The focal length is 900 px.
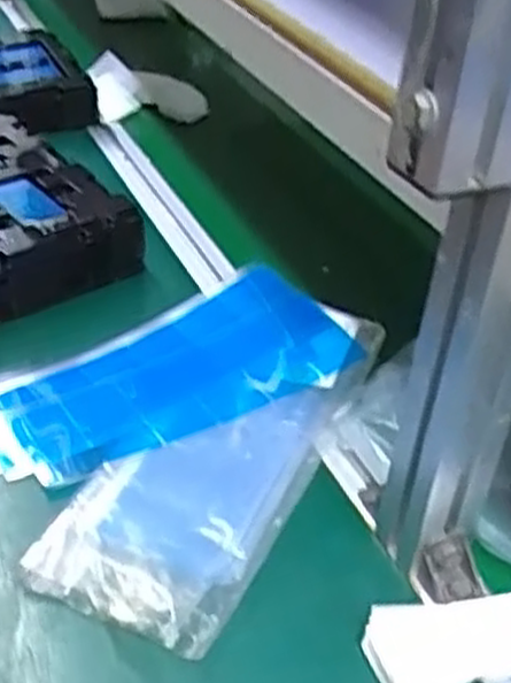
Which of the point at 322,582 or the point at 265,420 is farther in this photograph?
the point at 265,420

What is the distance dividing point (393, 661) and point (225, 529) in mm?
123

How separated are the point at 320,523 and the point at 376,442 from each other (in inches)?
2.92

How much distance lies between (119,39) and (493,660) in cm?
105.6

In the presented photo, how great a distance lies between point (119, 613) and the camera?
473 mm

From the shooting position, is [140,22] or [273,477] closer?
[273,477]

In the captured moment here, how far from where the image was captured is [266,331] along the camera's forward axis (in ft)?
2.26

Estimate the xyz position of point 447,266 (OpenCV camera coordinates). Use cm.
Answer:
(9.1, -3.6, 44.8)

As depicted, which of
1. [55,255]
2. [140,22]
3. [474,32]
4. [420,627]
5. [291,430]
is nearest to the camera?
[474,32]

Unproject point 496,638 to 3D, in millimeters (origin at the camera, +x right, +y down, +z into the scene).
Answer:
(126, 157, 483)

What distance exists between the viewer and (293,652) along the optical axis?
0.49m

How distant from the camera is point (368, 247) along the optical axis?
3.469 ft

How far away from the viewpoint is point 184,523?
53.3cm

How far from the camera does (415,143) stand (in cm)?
38.2

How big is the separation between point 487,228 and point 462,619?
0.21 meters

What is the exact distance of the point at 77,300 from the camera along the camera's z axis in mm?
729

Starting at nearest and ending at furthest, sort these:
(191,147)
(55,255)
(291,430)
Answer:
(291,430)
(55,255)
(191,147)

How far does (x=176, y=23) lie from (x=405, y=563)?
955mm

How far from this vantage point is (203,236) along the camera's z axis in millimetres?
1061

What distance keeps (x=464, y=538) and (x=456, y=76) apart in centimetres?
27.6

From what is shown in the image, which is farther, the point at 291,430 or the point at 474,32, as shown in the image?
the point at 291,430

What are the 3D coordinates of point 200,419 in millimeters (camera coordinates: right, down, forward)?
(-39, 55, 625)

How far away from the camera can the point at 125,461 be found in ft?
1.90
